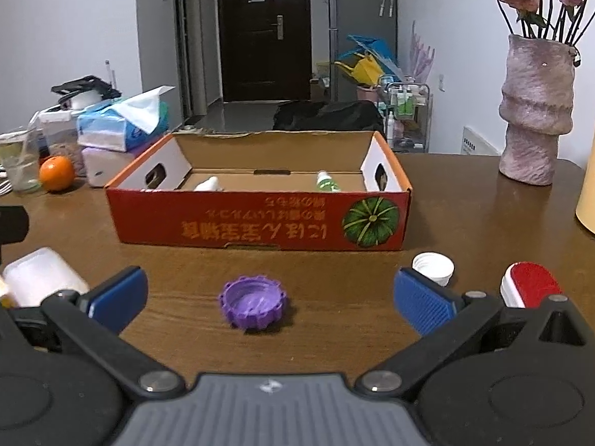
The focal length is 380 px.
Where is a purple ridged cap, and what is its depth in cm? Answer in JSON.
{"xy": [253, 302], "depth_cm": 30.7}
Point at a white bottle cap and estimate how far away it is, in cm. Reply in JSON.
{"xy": [434, 267], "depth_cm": 33.4}
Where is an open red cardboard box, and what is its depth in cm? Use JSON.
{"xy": [261, 226], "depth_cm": 39.0}
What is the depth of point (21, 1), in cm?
249.0
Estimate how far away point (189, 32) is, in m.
3.849
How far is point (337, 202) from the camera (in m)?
0.371
